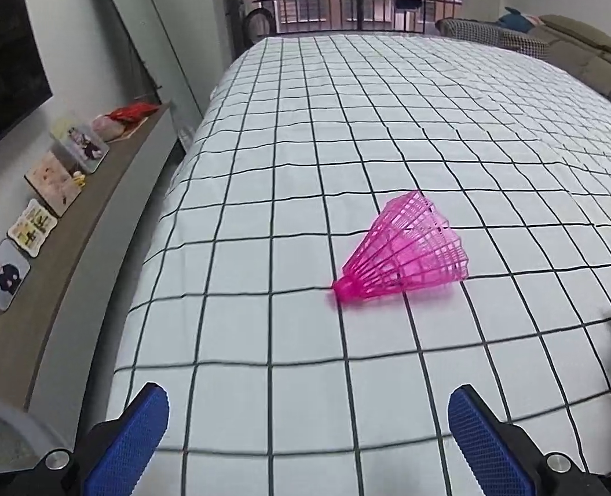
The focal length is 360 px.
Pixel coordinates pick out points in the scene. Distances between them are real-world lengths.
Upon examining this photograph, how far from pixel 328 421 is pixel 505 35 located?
5.840ft

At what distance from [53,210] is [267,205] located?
100.0 cm

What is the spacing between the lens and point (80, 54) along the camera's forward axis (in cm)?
115.2

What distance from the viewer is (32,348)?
582mm

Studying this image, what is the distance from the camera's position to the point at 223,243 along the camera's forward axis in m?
0.233

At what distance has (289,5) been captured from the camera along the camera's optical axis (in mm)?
3105

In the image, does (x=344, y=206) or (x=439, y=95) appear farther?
(x=439, y=95)

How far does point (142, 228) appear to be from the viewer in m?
1.369

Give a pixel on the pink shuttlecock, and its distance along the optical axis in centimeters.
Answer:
(405, 254), 18.7 centimeters

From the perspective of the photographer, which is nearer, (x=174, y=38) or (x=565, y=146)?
(x=565, y=146)

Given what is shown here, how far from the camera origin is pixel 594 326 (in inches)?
6.45

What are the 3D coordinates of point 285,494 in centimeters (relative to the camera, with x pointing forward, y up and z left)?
(12.0, -10.1, 0.8)

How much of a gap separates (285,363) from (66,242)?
3.087 ft

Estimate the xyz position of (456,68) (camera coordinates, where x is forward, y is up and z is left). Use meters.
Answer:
(0.551, 0.339, -0.273)

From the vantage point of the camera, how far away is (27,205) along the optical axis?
0.887 m

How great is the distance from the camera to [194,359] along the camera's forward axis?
6.69 inches

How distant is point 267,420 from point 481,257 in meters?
0.164

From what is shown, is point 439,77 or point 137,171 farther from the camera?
point 137,171
